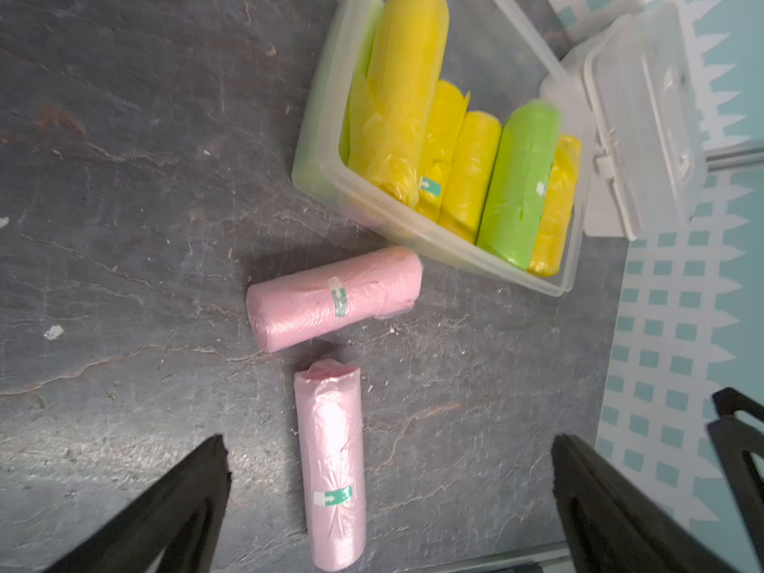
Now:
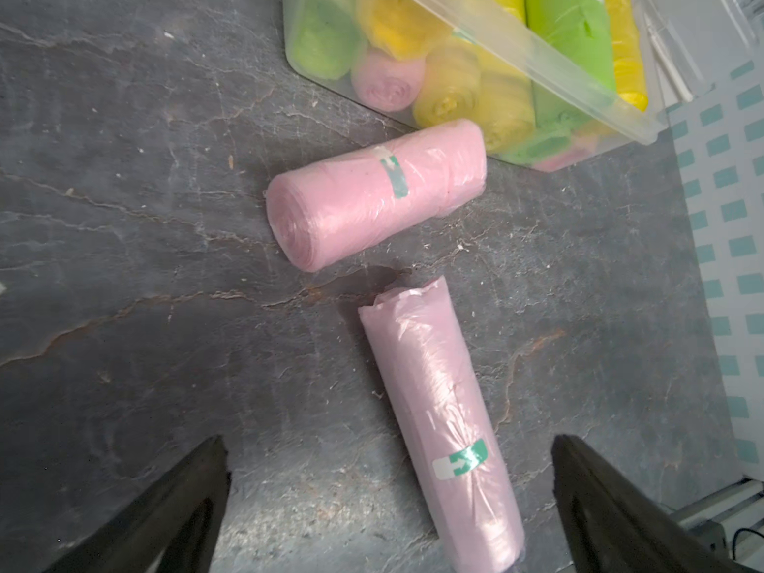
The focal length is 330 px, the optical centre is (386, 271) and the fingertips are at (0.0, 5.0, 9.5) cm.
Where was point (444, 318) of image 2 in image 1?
[350, 401]
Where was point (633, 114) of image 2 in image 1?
[542, 279]
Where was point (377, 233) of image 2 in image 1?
[317, 333]
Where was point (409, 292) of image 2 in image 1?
[329, 378]
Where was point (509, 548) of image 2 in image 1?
[349, 556]
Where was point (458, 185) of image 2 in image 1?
[391, 305]
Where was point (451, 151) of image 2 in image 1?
[391, 283]
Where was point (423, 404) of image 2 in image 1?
[317, 455]
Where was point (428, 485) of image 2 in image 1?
[308, 504]
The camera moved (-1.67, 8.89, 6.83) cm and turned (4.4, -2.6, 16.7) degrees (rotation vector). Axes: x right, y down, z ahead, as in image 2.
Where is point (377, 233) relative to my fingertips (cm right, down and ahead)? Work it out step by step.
Match in image 1: (317, 333)
Lens distortion: small
Corrected for the turn = (317, 333) rotated by (-4.4, 2.6, -16.7) degrees = (356, 374)
Shift in y = 374 − 233 = 141 px
Pixels from centre = 374 − 271 = 103 px
Depth = (focal length × move down − pixels from centre × move ahead) / shift = (330 × 8.89 − 103 × 6.83) / 141 = (2933.7 − 703.49) / 141 = 2230.21 / 141 = 15.8 cm
Right of the camera = (x − centre x) × depth / focal length = (377 − 386) × 15.8 / 330 = -0.4 cm
Down from the camera = (y − centre y) × depth / focal length = (233 − 271) × 15.8 / 330 = -1.8 cm
Offset = (right, down, depth) − fingertips = (-0.4, -1.8, 15.8) − (0.0, 5.0, 9.5) = (-0.4, -6.8, 6.3) cm
If I closed now, would that point be between the fingertips? no
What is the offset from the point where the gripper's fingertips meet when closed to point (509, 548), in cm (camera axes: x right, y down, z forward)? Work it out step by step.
Match in image 1: (349, 556)
Lens distortion: small, but non-square pixels can throw off triangulation
Depth ≈ 16.4 cm
Right of the camera ≈ 6.1 cm
Down from the camera ≈ 12.9 cm
Offset = (right, down, depth) − fingertips = (6.1, 12.9, 16.4) − (0.0, 5.0, 9.5) = (6.1, 7.9, 6.9) cm
If I closed now, would that point be between the fingertips? no
